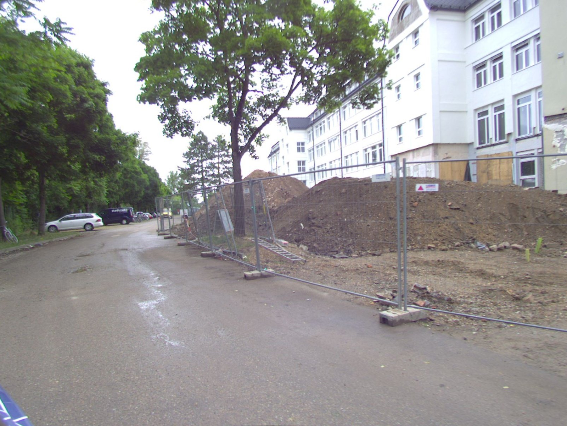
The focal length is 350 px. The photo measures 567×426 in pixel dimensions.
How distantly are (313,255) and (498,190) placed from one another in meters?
6.83

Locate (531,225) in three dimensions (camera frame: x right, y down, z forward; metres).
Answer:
(7.40, 0.38, 10.81)

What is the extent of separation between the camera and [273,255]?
9.93 metres

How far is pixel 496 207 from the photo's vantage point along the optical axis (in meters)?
11.5

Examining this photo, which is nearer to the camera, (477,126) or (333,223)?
(333,223)

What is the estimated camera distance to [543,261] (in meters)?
7.75

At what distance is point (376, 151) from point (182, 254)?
1586 inches

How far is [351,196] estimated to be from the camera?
42.9 ft

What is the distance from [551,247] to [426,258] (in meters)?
3.21

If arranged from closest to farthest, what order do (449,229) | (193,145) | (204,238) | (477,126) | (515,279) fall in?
(515,279), (449,229), (204,238), (477,126), (193,145)

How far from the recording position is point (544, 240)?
10345mm

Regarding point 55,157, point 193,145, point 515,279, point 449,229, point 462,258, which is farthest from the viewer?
point 193,145

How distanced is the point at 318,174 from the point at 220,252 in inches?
2390

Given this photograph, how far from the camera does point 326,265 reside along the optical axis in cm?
799

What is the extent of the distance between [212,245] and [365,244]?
455 cm

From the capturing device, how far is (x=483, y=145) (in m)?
30.1

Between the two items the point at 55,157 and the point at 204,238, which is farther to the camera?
the point at 55,157

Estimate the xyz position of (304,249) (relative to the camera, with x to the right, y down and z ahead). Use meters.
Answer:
(0.63, 1.04, 10.55)

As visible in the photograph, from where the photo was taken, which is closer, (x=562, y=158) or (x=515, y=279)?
(x=515, y=279)

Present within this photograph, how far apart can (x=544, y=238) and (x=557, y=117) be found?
1393cm

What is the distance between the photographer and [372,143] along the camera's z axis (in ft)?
157

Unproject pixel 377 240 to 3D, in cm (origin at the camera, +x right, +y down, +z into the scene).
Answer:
(279, 79, 1064)

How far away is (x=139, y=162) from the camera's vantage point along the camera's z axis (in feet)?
252
